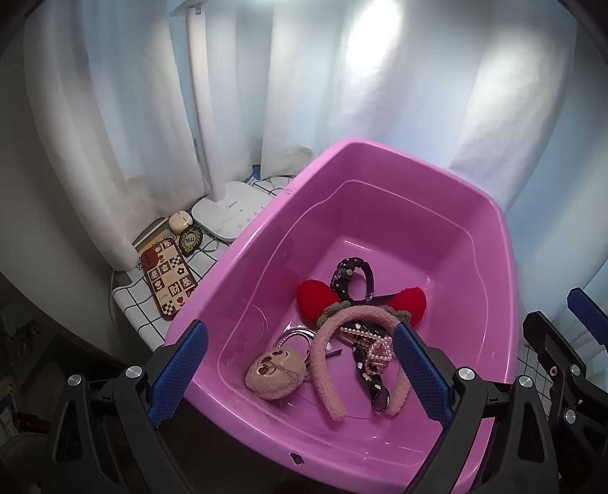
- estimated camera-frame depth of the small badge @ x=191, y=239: 42 centimetres
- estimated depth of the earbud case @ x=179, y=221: 43 centimetres
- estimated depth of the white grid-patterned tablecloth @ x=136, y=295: 34 centimetres
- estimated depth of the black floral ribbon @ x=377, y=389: 25 centimetres
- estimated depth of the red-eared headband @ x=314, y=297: 33 centimetres
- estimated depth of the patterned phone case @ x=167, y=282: 36 centimetres
